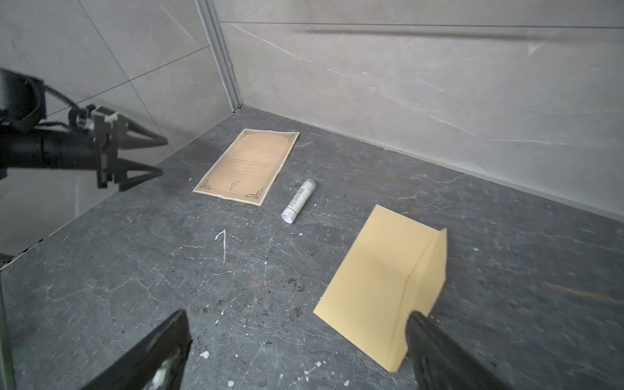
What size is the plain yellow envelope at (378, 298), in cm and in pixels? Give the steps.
Physical size ≈ 21.6 cm
Endpoints: (353, 344), (420, 223)
Size in the image = √((420 - 353)² + (344 - 223)²) = 138 px
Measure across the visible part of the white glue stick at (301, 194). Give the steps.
Physical size ≈ 9.9 cm
Endpoints: (285, 221), (311, 180)
Size in the image = √((311 - 285)² + (221 - 180)²) = 49 px
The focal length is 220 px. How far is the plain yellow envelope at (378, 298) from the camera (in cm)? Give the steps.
Depth = focal length × physical size / size in the image = 220 × 21.6 / 138 = 34.4 cm
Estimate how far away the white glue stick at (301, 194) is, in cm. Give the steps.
Depth = focal length × physical size / size in the image = 220 × 9.9 / 49 = 44.4 cm
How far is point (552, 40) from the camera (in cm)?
30.0
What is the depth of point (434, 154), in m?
0.490
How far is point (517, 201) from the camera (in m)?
0.384
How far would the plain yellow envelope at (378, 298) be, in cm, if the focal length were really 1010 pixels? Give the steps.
Depth = focal length × physical size / size in the image = 1010 × 21.6 / 138 = 158.1 cm
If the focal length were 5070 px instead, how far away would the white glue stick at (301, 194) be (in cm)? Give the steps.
Depth = focal length × physical size / size in the image = 5070 × 9.9 / 49 = 1024.3 cm
